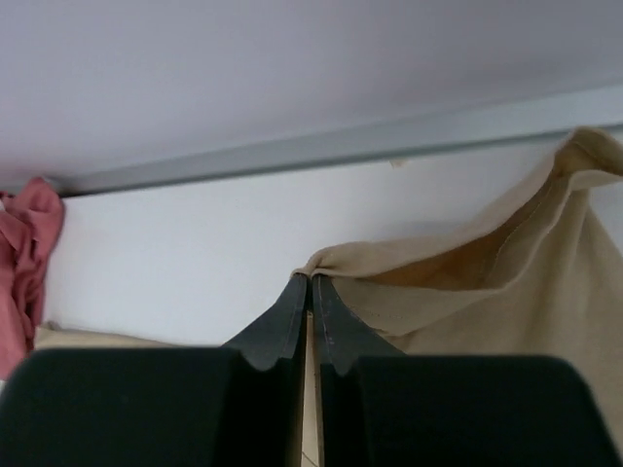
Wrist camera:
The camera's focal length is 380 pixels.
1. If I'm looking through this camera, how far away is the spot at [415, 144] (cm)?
Approx. 24.6 cm
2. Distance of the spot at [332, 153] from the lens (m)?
Approx. 0.279 m
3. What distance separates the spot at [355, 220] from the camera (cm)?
Approx. 24.8 cm
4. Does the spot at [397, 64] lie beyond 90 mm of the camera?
Yes
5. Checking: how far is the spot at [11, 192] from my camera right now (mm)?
Approx. 562 mm
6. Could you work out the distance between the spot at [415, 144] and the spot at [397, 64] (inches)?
Approx. 2.2 in
